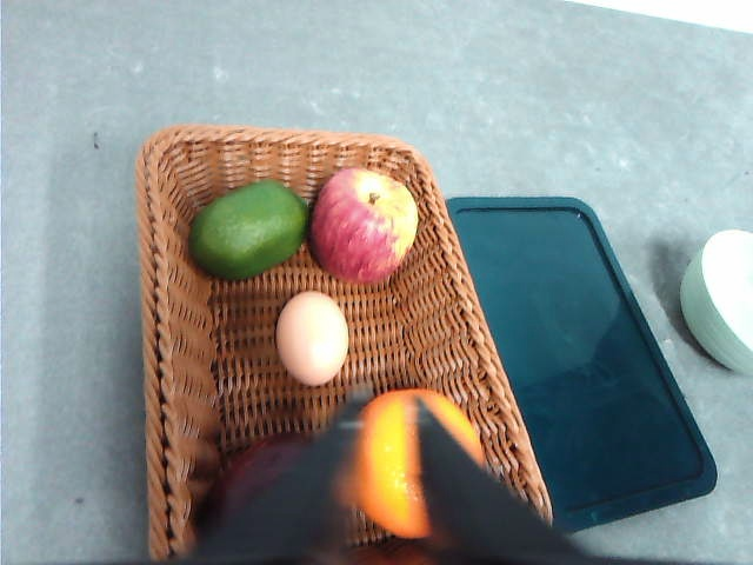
> In a left-to-right scan of the image, is the green fruit near (250,230) met after or before the midpoint?
Before
> On the horizontal interval spanning the centers of the red apple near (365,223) and the green fruit near (250,230), which end, right or left, is the green fruit near (250,230) at?
Left
> Sorting the red apple and the egg near (312,326) by pixel row counted from the top, largest first, which ends up first in the list: the red apple or the egg near (312,326)?
The egg
